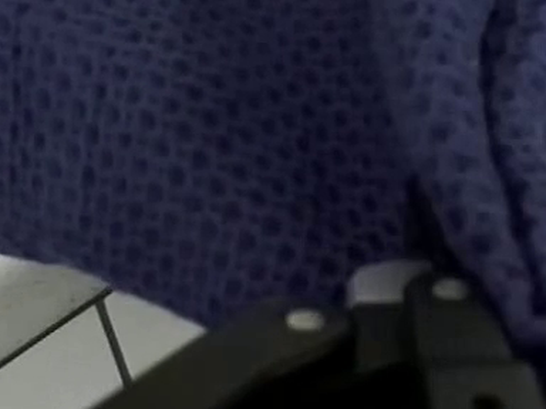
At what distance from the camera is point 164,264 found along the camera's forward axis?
0.17 metres

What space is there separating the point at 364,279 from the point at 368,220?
0.02 m

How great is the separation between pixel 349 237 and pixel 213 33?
0.04m

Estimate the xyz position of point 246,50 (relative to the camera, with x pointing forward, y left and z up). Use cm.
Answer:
(16.9, 0.4, 2.5)

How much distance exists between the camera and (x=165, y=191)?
16.6 cm

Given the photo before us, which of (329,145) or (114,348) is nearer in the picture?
(329,145)

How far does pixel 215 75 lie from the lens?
6.61 inches

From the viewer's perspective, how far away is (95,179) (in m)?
0.17

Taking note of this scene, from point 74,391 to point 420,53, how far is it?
1.443 ft

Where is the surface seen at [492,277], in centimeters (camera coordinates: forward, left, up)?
(12.8, -2.7, -0.9)

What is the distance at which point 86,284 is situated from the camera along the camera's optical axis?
54.9cm

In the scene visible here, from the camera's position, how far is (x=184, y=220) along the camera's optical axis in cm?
16.5

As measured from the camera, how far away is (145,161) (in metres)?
0.17

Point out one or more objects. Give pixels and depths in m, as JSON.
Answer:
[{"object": "dark blue-purple cloth", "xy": [131, 4], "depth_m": 0.175}]

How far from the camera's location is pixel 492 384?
0.10m

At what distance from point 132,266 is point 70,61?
0.117ft
